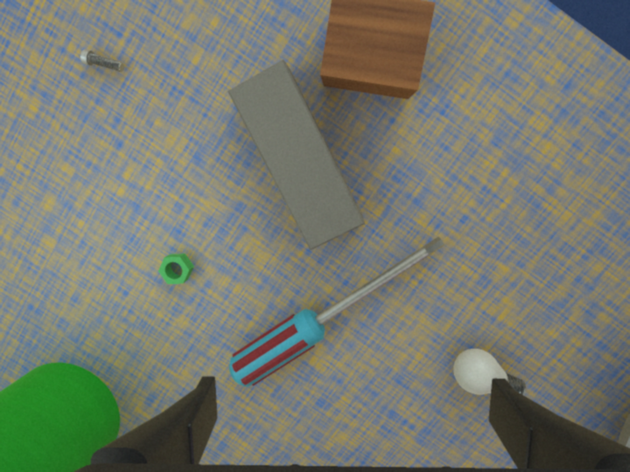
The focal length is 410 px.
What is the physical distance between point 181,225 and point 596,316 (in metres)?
0.242

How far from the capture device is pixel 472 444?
0.254 metres

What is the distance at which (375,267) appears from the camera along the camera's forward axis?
9.37 inches

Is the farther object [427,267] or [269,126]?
[427,267]

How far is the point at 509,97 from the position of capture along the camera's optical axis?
0.216m

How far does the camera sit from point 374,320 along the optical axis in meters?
0.244

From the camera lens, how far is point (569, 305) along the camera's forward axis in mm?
234

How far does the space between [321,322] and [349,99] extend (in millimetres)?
123

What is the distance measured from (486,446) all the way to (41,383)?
26.8cm

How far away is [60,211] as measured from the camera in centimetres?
24.6

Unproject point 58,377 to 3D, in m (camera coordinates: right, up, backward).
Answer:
(-0.155, -0.085, -0.250)

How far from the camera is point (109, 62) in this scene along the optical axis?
0.222m

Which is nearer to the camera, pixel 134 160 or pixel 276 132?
pixel 276 132

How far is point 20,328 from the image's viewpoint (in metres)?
0.263

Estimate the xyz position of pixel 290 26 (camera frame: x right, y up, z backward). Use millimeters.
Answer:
(-13, 110, -217)

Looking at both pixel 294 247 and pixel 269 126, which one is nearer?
pixel 269 126

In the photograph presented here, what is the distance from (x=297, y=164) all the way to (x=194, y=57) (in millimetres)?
86
